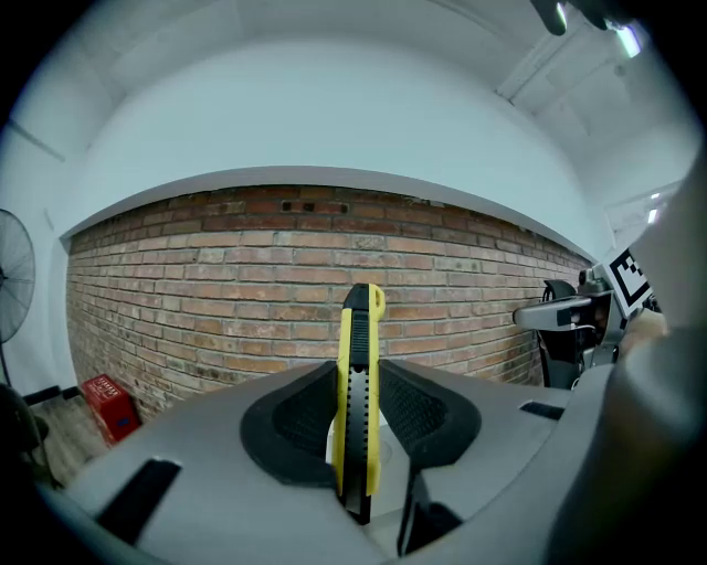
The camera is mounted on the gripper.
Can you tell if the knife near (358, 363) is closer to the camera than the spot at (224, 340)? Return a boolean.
true
